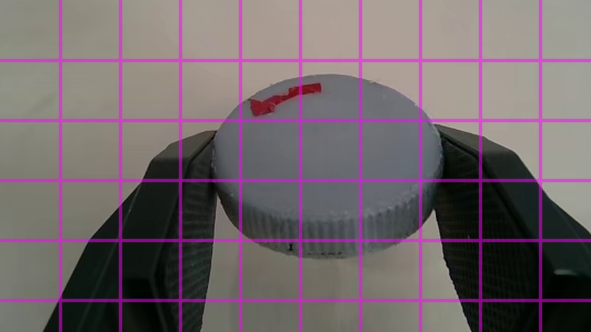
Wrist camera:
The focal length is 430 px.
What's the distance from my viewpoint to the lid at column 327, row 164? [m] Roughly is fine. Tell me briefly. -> Its depth is about 0.08 m.
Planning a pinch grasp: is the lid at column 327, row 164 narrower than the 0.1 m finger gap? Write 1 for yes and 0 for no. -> 1
